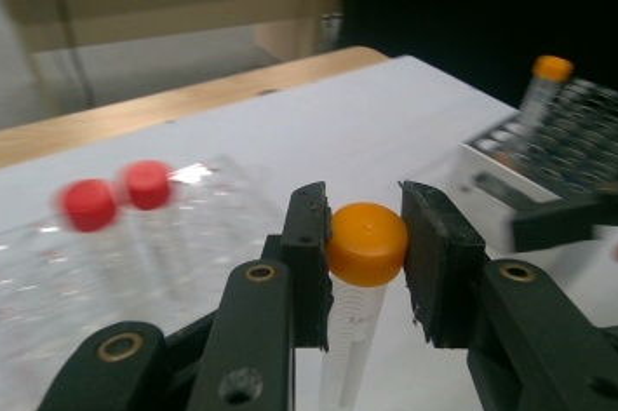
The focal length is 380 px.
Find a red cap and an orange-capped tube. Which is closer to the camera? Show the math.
Red cap: pixel (87, 202), depth ≈ 14.2 cm
Orange-capped tube: pixel (368, 246), depth ≈ 9.4 cm
Compare the depths: 9.4 < 14.2
Closer: orange-capped tube
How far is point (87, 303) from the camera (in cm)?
17.4
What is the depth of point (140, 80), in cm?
183.3
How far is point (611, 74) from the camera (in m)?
0.80
